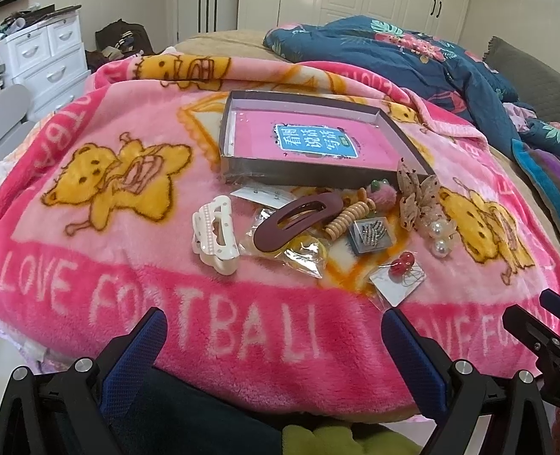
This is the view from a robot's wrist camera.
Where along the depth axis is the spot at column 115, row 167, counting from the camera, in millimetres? 307 millimetres
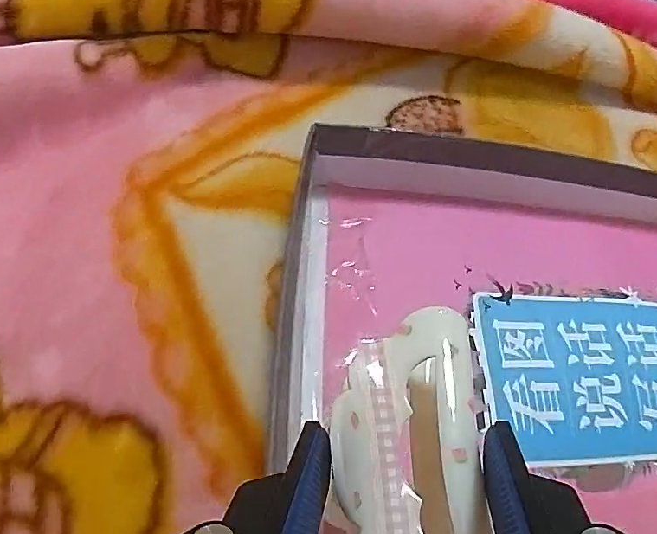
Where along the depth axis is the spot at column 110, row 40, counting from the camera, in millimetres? 299 millimetres
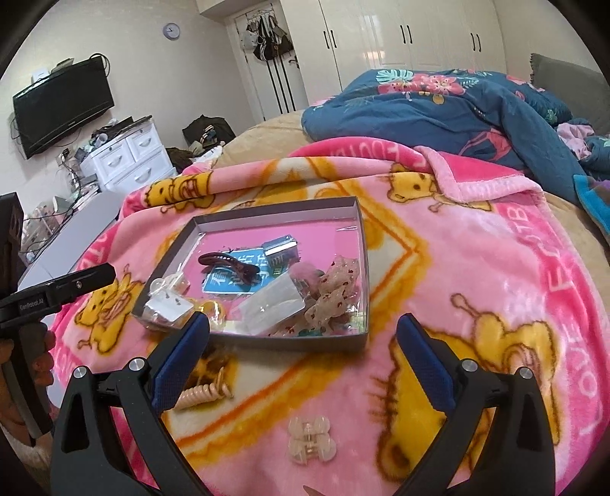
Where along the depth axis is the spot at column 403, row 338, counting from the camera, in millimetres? 101 millimetres
